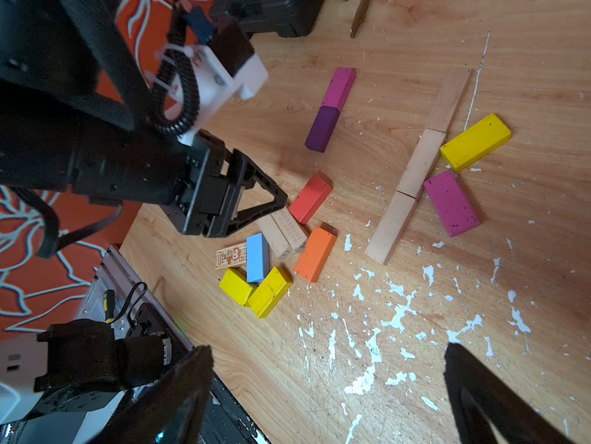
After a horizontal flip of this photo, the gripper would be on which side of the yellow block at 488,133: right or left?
right
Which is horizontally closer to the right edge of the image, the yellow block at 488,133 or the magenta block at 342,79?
the yellow block
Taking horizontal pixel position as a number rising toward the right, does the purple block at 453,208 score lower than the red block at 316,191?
no
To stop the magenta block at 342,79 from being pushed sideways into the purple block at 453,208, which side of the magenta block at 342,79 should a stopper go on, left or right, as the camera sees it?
right
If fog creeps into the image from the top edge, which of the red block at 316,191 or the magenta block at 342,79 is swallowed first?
the magenta block
